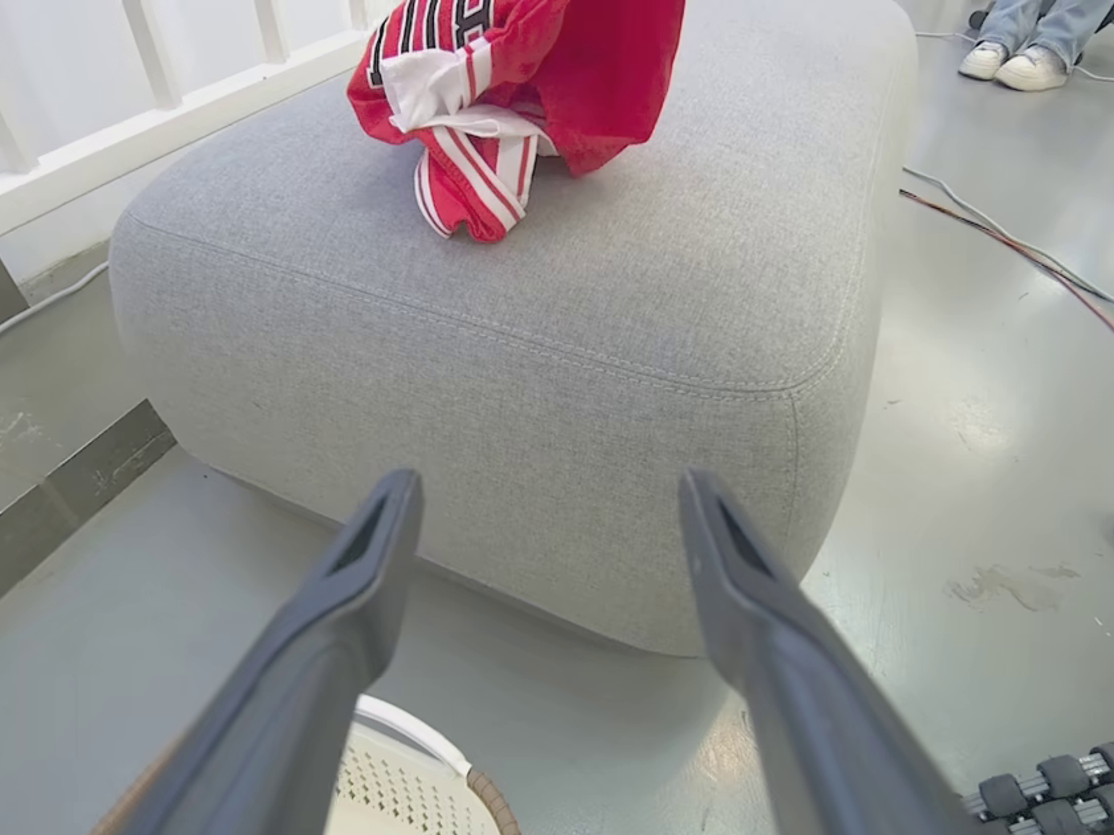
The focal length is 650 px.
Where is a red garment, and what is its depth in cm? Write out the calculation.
Pixel: (525, 77)
Opposite edges: (360, 121), (655, 121)
Apparent span = 655 - 360 = 295 px
True span: about 17.0 cm
Depth = focal length * true span / apparent span = 650 * 17.0 / 295 = 37.5 cm
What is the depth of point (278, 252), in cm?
40.7
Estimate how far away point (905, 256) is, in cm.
106.4
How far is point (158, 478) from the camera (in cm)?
69.5
